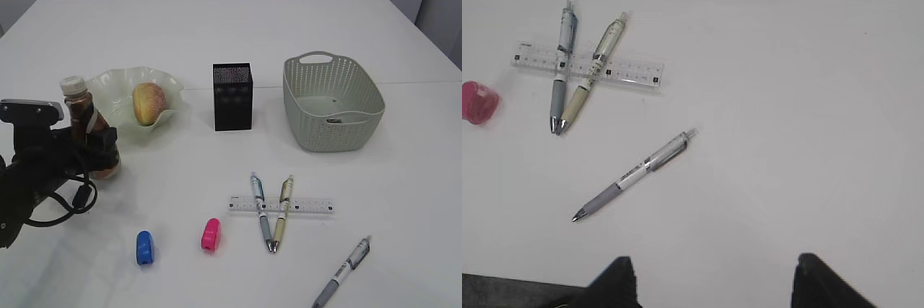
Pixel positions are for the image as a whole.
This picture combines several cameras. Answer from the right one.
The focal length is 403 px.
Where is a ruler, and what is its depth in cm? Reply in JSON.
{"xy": [636, 73], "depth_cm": 41.7}
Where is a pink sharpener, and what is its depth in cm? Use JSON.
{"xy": [476, 101], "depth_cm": 40.5}
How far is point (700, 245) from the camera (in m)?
0.388
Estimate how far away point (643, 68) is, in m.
0.419
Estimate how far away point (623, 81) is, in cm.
41.7
